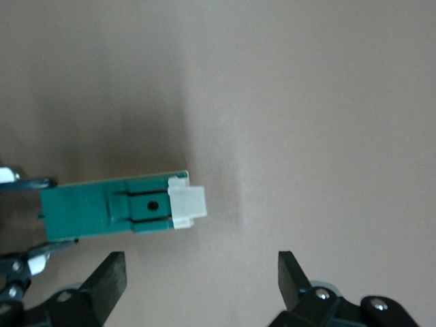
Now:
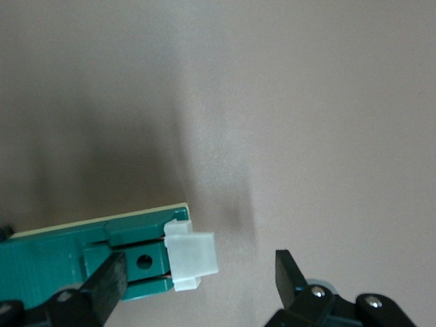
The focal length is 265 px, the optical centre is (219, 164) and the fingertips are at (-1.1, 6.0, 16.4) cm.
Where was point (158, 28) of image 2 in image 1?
[171, 32]
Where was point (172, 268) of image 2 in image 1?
[172, 211]
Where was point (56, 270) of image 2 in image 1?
[89, 210]
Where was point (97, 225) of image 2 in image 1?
[119, 180]
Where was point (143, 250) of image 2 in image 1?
[152, 197]
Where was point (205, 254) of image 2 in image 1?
[197, 201]
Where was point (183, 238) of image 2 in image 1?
[181, 189]
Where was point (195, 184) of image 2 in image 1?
[195, 156]
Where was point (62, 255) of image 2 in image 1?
[93, 199]
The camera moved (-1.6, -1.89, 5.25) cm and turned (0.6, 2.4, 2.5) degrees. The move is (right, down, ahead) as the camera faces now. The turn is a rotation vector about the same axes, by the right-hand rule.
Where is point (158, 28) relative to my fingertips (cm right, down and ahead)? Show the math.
Same point in image 1: (171, 32)
Lens distortion: small
Corrected for the turn = (171, 32) rotated by (-0.6, -2.4, -2.5) degrees = (154, 37)
Parallax in y = 37 - 28 = 9 px, too small to triangulate
Estimated depth ≈ 19.3 cm
Right of the camera = (x - centre x) · depth / focal length = (158 - 219) · 19.3 / 265 = -4.4 cm
Down from the camera = (y - centre y) · depth / focal length = (28 - 164) · 19.3 / 265 = -9.9 cm
Offset = (right, down, depth) - fingertips = (-4.4, -9.9, 19.3) - (-1.1, 6.0, 16.4) = (-3.3, -15.9, 2.9) cm
Between the fingers? no
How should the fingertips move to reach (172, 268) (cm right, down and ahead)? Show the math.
Same point in image 1: (172, 211)
Lens distortion: small
Corrected for the turn = (172, 211) rotated by (-0.6, -2.4, -2.5) degrees = (163, 217)
Parallax in y = 217 - 268 = -51 px
Pixels from centre = 217 - 164 = 53 px
Depth = (focal length · move down - pixels from centre · move ahead) / parallax = (265 · (-1.89) - 53 · 5.25) / (-51) = (-500.85 - 278.25) / (-51) = -779.1 / (-51) = 15.3 cm
Right of the camera = (x - centre x) · depth / focal length = (172 - 219) · 15.3 / 265 = -2.7 cm
Down from the camera = (y - centre y) · depth / focal length = (268 - 164) · 15.3 / 265 = 6.0 cm
Offset = (right, down, depth) - fingertips = (-2.7, 6.0, 15.3) - (-1.1, 6.0, 16.4) = (-1.6, 0.0, -1.1) cm
Between the fingers? yes
